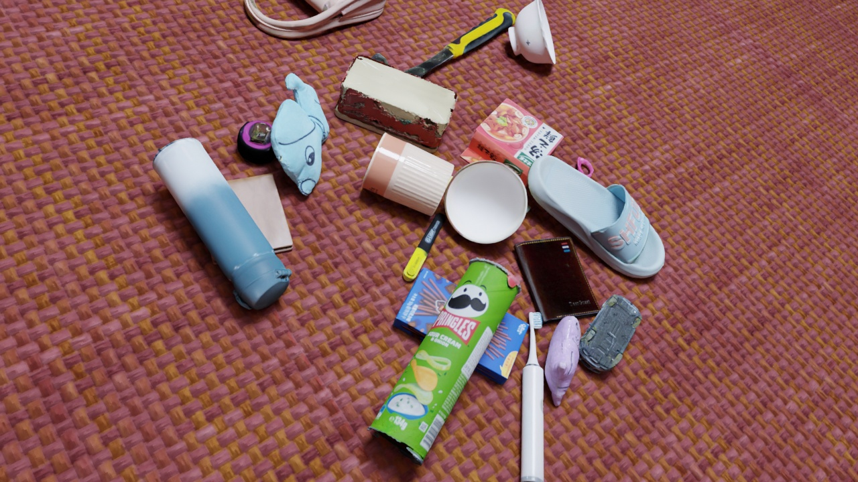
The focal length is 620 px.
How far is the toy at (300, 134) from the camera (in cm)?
83.0
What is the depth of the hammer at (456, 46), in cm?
105.5
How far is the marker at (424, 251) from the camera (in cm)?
83.4
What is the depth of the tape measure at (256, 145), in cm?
83.6
